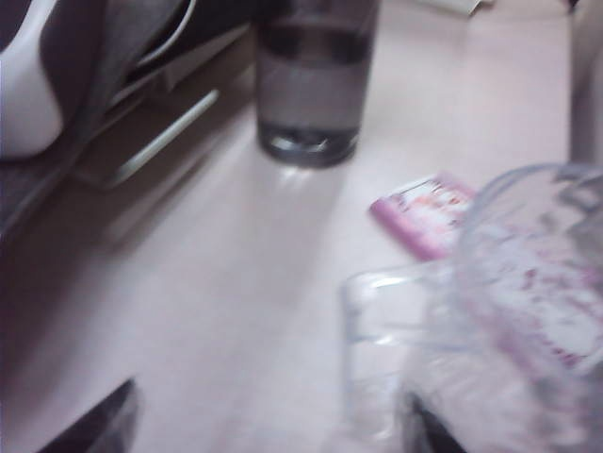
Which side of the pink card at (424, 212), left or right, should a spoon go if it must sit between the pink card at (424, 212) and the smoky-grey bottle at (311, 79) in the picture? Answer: Left
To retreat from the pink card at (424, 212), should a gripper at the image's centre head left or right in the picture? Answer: Left
